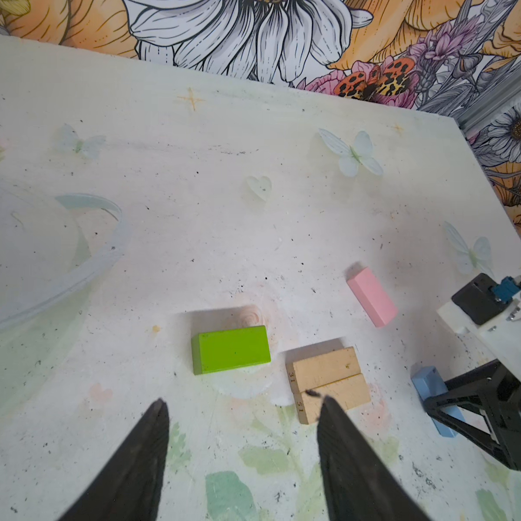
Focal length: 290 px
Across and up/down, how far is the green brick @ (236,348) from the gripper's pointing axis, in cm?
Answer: Left by 0.5 centimetres, down by 8.7 centimetres
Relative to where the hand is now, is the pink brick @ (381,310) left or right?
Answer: Right
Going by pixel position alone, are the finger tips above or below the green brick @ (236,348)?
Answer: Below
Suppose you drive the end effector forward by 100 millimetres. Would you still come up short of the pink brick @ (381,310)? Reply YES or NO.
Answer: YES
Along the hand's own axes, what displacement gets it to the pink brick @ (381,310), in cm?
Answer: Right by 15.8 centimetres, down by 11.8 centimetres, forward by 20.6 centimetres
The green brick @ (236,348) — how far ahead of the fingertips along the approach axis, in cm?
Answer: ~12.1 centimetres
